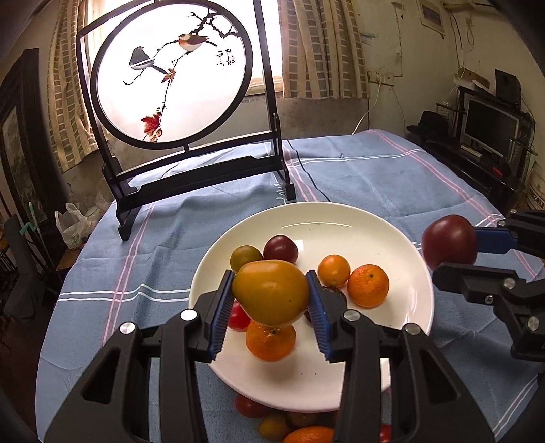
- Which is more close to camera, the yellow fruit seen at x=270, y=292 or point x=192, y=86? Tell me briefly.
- Closer: the yellow fruit seen at x=270, y=292
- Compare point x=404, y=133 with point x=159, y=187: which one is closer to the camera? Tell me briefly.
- Looks like point x=159, y=187.
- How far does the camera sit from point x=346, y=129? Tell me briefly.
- The camera is 1.036 m from point x=346, y=129.
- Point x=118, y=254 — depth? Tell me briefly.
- Somewhere near 0.308 m.
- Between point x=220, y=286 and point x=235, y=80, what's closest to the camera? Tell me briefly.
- Closer: point x=220, y=286
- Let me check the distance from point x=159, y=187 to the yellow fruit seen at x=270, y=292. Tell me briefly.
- Close to 0.377 m.
